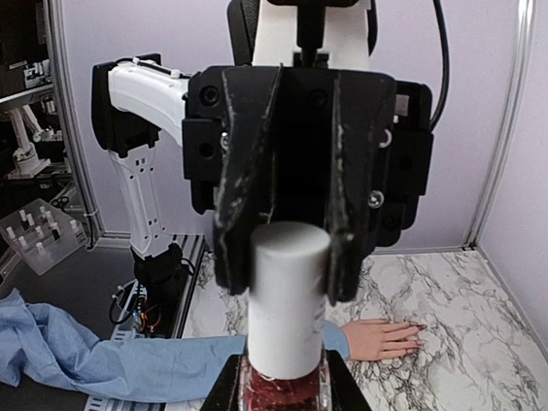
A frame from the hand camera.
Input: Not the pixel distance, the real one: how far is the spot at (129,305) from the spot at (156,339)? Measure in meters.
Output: My estimate is 0.174 meters.
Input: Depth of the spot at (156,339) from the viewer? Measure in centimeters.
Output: About 48.7 centimeters.
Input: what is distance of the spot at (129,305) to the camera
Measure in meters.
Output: It's 0.624 meters away.
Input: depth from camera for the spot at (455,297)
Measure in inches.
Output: The depth is 25.0 inches.
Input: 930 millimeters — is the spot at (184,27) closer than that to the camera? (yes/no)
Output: Yes.
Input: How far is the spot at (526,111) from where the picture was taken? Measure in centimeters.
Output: About 60.0 centimeters from the camera.
